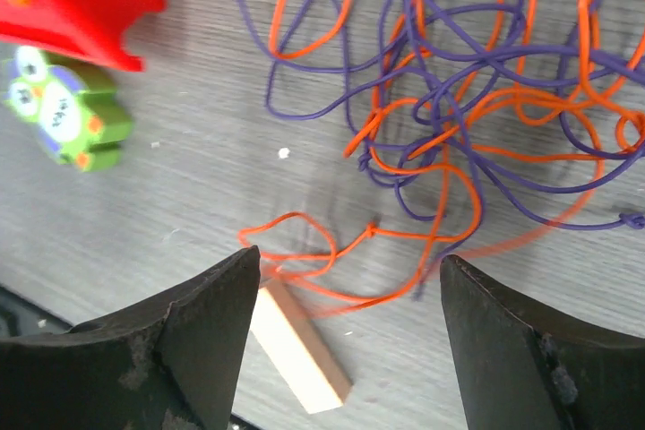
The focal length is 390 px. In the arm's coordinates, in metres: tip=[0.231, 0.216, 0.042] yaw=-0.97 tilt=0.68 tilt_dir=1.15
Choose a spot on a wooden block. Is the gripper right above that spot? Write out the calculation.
Wooden block: at (283, 331)
Going straight down, the gripper lands at: (374, 235)
Offset right in the picture ~ -0.044 m
Offset up in the picture ~ -0.055 m
Picture right, in the arm's axes = (cos(yaw), sin(yaw)) = (cos(-0.97), sin(-0.97)) = (0.565, -0.825)
Picture up, in the arm's axes = (-sin(yaw), cos(yaw)) = (0.825, 0.565)
Move = offset right * picture right + offset up * picture up = -0.044 * (0.565, -0.825) + (-0.055) * (0.825, 0.565) = (-0.070, 0.005) m
Target = tip + move = (0.231, 0.216) + (-0.070, 0.005) = (0.161, 0.221) m
Length of the move = sqrt((-0.070)**2 + 0.005**2) = 0.070 m
Lined up (within 0.02 m)? 0.070 >= 0.02, so no
